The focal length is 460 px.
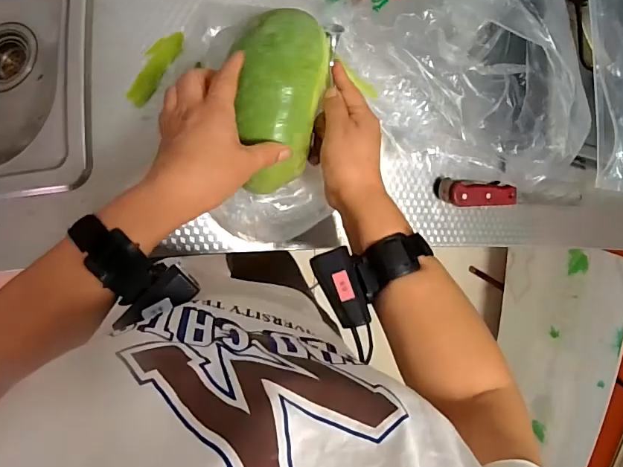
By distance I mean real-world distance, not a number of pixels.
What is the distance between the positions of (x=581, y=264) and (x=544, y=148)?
68.7 centimetres

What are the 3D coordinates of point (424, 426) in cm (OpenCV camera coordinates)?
(6.6, 10.7, 23.8)

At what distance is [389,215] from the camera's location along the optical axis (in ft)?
1.268

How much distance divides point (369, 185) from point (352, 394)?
0.672ft

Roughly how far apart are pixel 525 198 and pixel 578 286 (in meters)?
0.575

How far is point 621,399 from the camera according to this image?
2.937ft

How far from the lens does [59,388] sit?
0.198m

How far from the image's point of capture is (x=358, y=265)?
1.277ft

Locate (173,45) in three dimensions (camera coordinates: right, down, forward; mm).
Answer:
(-139, -207, 443)

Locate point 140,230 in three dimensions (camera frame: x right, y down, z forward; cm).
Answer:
(-11.8, -0.5, 30.4)

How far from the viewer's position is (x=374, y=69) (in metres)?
0.502

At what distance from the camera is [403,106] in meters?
0.528

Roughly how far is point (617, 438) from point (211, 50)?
1237mm

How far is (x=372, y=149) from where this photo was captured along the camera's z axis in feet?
1.341

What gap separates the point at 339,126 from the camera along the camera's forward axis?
1.342 feet

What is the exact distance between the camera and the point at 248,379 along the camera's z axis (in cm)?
23.6
